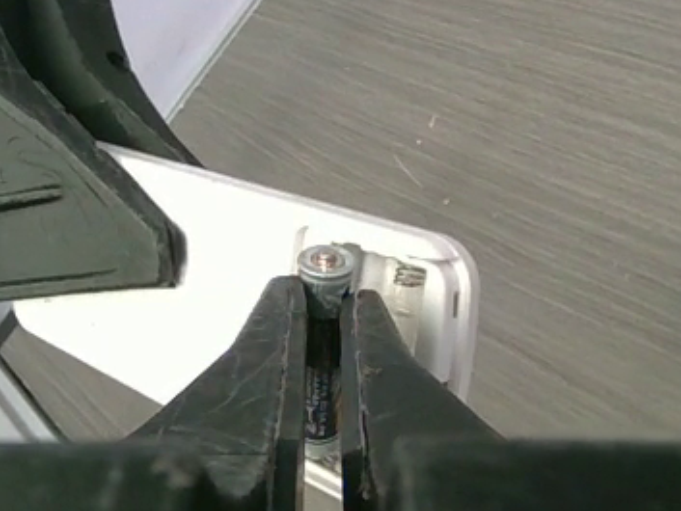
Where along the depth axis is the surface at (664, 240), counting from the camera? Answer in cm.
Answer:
I'd say 45.3 cm.
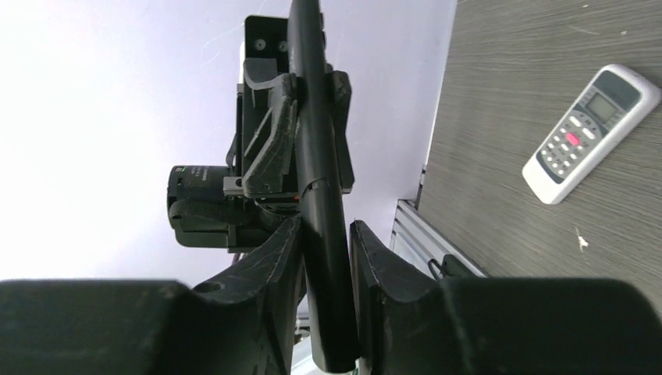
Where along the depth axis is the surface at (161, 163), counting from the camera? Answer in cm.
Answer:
I'd say 60.2 cm.
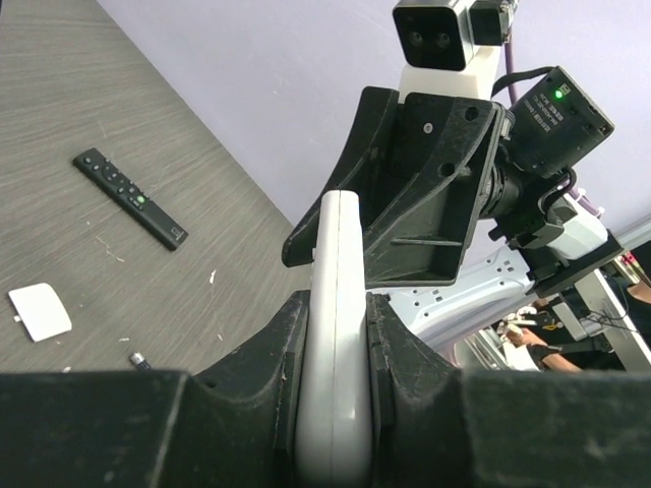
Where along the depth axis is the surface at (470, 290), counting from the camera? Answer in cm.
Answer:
I'd say 56.7 cm.
